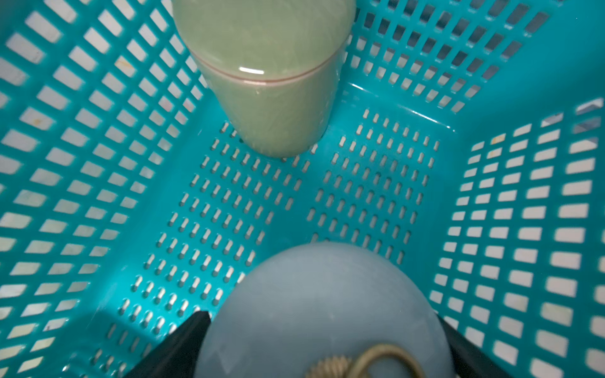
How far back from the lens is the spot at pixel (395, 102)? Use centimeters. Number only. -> 18.4
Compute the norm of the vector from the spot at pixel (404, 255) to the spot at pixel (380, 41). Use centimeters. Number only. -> 14.8
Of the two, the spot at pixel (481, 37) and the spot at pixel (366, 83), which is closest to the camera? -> spot at pixel (481, 37)
